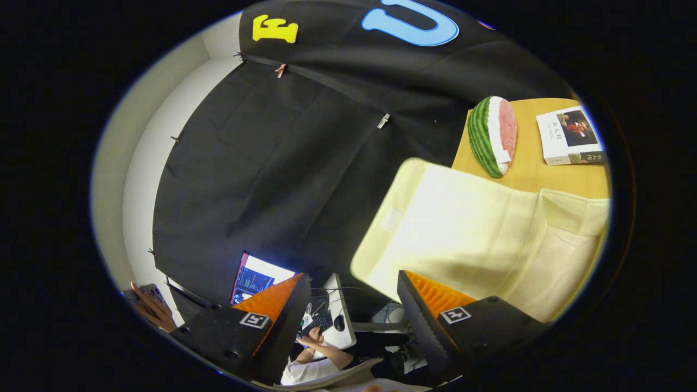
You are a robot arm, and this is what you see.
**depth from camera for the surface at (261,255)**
0.816 m

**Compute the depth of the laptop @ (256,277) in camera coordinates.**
0.672 m

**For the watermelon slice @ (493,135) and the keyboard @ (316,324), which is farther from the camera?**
the keyboard

